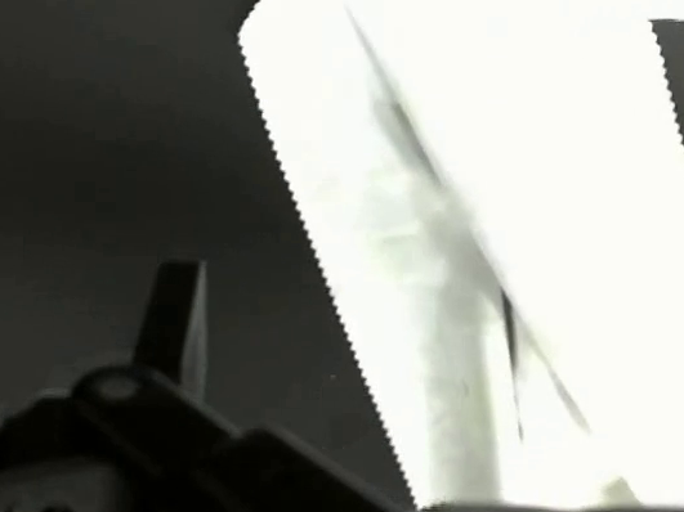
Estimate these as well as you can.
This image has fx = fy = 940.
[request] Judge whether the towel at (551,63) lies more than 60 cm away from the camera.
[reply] No
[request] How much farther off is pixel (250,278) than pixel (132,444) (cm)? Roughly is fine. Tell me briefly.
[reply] Roughly 19 cm farther from the camera.
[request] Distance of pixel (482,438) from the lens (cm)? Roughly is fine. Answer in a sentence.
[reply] I'd say 30 cm.
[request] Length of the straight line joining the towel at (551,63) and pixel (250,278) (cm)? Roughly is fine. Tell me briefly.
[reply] Approximately 11 cm.
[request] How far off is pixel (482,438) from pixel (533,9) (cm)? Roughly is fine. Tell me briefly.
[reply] roughly 13 cm
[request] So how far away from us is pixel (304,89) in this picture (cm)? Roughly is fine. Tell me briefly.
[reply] Roughly 27 cm from the viewpoint.
